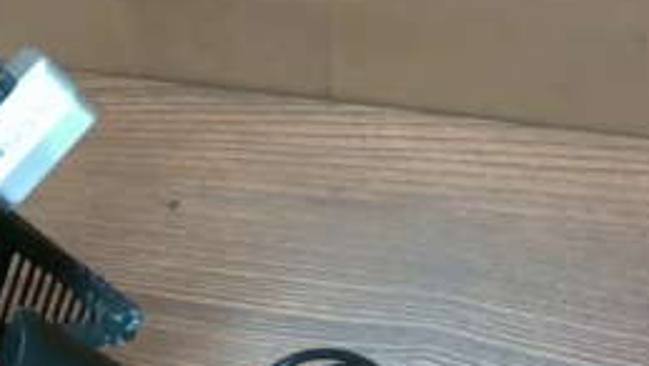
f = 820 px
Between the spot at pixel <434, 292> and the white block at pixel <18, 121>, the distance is 34 centimeters.
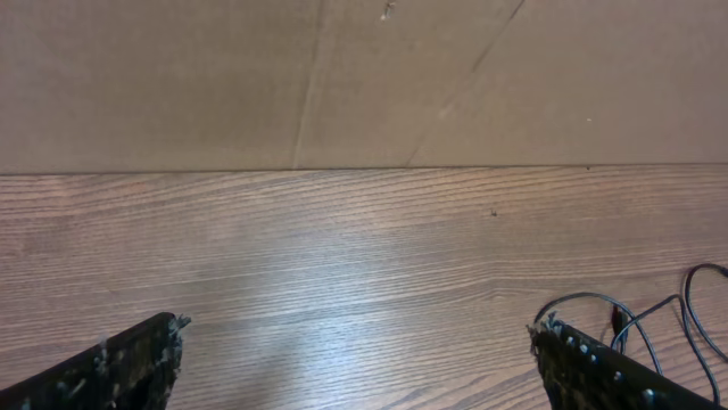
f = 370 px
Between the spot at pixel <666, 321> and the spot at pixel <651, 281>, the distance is 5 centimeters.
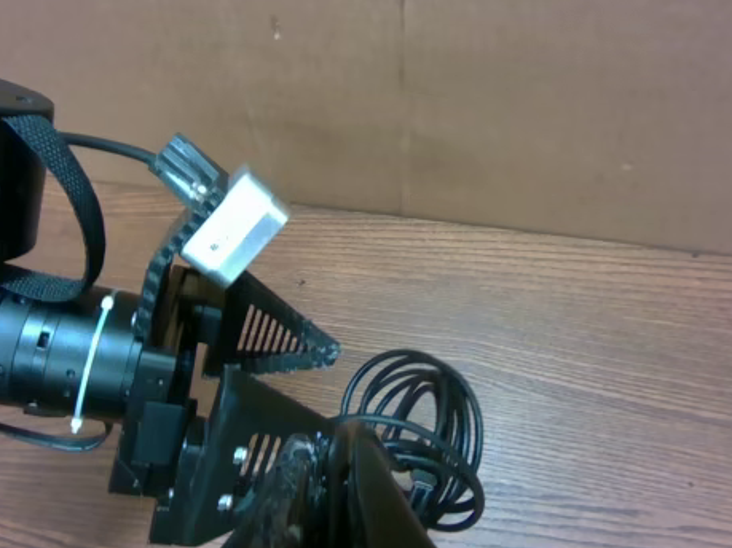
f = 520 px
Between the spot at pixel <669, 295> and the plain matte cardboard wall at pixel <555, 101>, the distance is 24 centimeters.
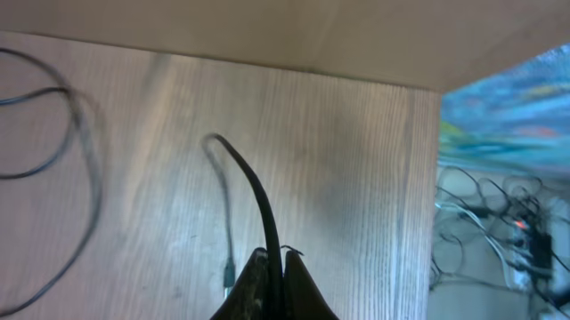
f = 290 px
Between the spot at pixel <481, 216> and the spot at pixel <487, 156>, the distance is 41 centimeters.
